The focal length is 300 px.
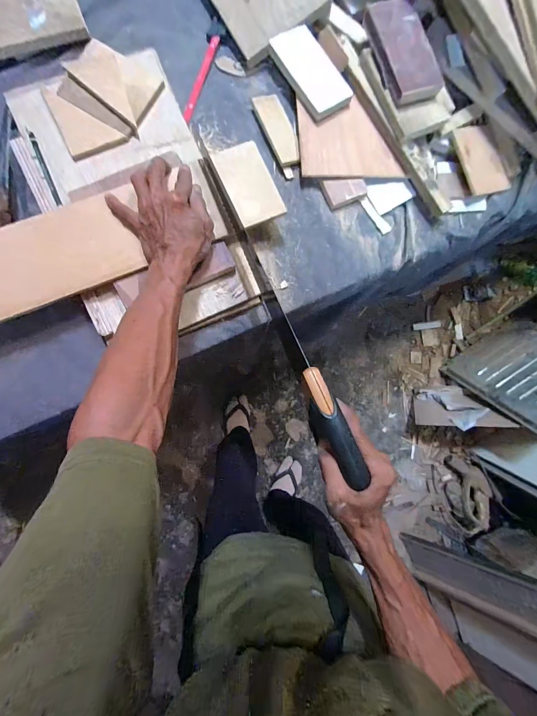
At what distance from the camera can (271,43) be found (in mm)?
457

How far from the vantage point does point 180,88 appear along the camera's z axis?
1.568 ft

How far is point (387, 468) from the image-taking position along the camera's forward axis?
0.304m

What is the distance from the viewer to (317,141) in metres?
0.466

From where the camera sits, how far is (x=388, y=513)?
1266mm

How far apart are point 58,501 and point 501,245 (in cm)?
161.9

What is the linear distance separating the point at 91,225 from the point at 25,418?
303 millimetres

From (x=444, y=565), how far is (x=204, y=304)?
4.712 feet

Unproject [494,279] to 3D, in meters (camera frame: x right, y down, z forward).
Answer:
(0.982, -0.341, 1.296)

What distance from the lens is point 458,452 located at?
1238 millimetres

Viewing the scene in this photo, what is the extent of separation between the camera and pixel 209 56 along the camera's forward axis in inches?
18.97

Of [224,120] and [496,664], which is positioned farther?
[496,664]

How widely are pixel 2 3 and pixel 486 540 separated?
190.4cm

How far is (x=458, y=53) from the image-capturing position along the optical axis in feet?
1.513

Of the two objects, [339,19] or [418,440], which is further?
[418,440]

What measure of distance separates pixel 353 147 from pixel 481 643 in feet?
5.896

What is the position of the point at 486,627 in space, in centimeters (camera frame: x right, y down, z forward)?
(82.5, 102.0, 112.8)

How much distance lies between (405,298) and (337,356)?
0.388 m

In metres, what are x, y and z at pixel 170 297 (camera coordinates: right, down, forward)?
(-0.109, -0.067, 0.331)

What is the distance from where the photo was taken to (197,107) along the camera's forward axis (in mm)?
479

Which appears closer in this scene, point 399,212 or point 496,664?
point 399,212
